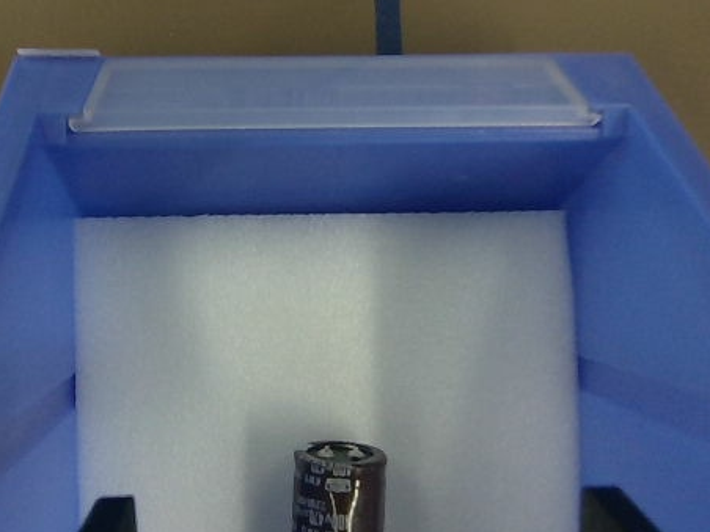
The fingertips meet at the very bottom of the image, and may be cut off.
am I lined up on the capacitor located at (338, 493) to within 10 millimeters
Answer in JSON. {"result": false}
